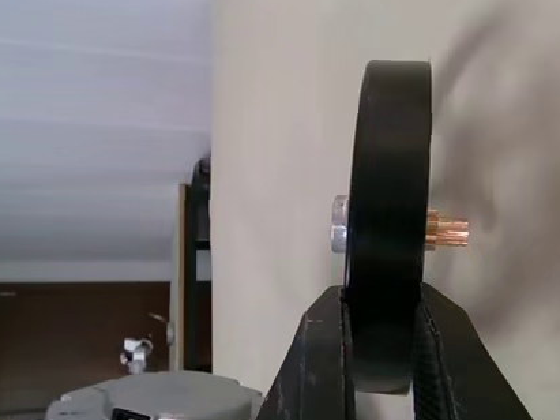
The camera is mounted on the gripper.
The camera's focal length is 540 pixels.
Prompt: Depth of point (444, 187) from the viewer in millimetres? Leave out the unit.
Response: 164

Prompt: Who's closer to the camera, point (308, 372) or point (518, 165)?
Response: point (308, 372)

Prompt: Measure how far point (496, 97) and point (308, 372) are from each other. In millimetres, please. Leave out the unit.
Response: 99

